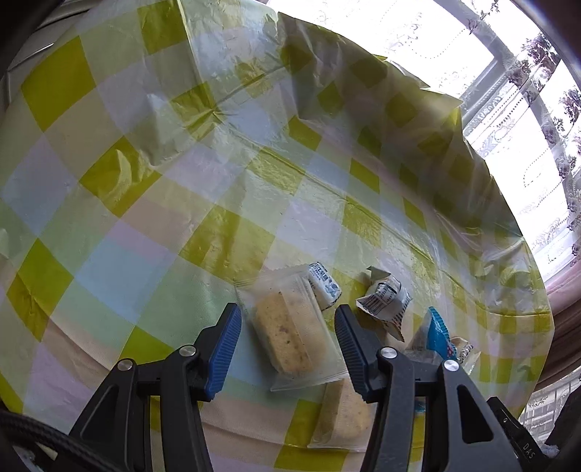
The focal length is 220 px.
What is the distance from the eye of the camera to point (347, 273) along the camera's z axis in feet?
0.644

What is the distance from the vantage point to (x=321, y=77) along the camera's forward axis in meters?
0.286

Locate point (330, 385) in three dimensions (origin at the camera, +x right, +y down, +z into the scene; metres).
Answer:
(0.030, 0.092, 0.131)

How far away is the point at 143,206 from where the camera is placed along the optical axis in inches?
5.63

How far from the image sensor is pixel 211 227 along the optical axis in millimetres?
162

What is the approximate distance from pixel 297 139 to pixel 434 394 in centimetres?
30.3

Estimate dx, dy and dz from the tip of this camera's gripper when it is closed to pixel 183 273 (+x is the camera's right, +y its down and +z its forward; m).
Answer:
(-0.068, -0.020, 0.006)

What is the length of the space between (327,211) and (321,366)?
15.7cm

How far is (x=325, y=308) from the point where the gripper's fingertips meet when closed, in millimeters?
41

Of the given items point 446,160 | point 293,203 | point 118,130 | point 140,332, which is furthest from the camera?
point 446,160

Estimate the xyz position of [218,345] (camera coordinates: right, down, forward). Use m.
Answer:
(-0.028, 0.039, 0.083)

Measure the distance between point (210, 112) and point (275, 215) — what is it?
0.142 m

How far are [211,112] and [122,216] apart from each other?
151 millimetres

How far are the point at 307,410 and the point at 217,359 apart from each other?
8.9 cm

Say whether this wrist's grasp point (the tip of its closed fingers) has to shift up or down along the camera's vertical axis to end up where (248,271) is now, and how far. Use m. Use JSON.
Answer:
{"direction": "up", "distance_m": 0.020}

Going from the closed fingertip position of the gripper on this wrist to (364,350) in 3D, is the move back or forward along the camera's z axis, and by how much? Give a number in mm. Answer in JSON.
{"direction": "back", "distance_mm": 52}

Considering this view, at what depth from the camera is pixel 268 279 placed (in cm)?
14.9

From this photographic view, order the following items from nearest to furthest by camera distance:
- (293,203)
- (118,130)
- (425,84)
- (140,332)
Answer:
1. (140,332)
2. (118,130)
3. (293,203)
4. (425,84)

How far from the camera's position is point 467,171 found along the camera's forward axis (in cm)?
34.3

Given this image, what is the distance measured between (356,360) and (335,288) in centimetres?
8.8

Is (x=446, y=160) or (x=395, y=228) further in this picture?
(x=446, y=160)

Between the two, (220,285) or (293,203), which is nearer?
(220,285)

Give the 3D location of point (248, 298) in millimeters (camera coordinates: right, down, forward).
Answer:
(-25, 31, 142)

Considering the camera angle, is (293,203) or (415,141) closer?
(293,203)

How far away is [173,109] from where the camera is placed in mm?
163

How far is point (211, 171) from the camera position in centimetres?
18.6

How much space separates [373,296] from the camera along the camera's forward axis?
16.8 centimetres
